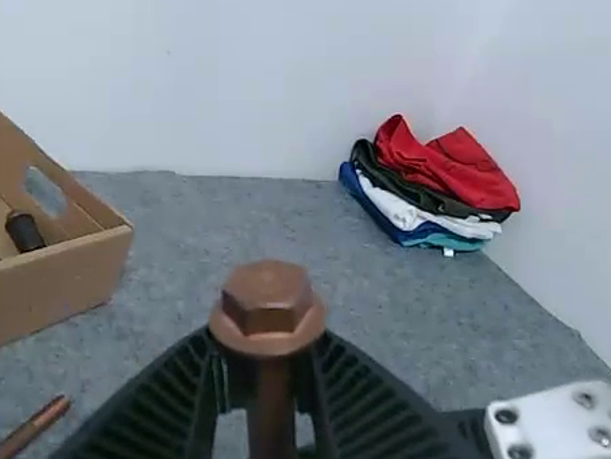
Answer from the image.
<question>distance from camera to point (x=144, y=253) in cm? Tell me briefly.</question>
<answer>Roughly 49.9 cm from the viewpoint.</answer>
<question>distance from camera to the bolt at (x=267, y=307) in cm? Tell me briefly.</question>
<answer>Roughly 11.0 cm from the viewpoint.</answer>
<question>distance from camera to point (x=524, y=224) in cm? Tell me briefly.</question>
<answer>Roughly 73.6 cm from the viewpoint.</answer>
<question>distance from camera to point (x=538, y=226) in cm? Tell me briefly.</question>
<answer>Roughly 72.0 cm from the viewpoint.</answer>
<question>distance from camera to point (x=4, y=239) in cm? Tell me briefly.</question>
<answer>Roughly 44.2 cm from the viewpoint.</answer>
